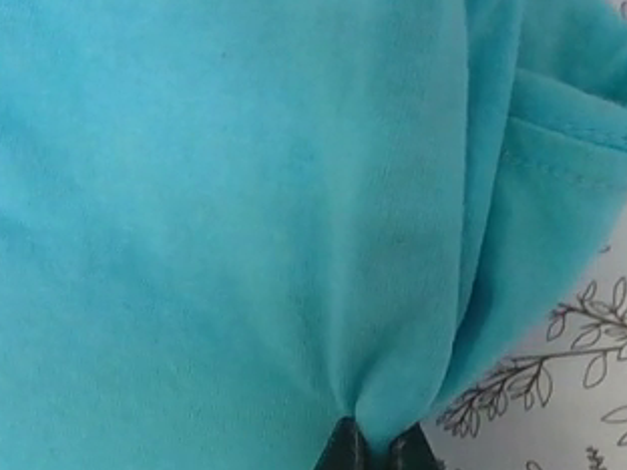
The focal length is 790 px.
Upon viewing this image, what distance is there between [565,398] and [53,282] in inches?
3.85

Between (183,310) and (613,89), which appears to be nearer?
(613,89)

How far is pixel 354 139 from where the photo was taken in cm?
12.3

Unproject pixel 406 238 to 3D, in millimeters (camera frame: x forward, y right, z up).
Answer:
(123, 15, -1)

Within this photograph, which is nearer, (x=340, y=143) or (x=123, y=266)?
(x=340, y=143)

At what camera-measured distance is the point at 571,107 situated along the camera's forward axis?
0.395 feet

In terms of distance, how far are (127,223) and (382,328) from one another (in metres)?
0.050

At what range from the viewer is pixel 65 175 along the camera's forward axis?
0.145m

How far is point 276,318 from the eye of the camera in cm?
14.1

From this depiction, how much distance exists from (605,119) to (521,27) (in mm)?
19

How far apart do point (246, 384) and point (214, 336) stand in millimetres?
11

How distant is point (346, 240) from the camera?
0.127 meters

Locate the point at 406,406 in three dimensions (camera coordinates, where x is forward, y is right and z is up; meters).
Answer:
(0.128, 0.015, -0.028)

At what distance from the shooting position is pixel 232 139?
134mm

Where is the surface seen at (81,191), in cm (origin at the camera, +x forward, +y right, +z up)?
(14.5, -4.1, 0.7)

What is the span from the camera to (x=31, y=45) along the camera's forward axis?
13.9 centimetres

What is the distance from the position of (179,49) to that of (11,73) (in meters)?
0.031

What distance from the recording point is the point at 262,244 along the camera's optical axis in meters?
0.138

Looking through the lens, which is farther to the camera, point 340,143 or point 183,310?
point 183,310

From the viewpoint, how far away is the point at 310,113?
0.417 ft

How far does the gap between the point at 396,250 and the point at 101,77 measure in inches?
2.25
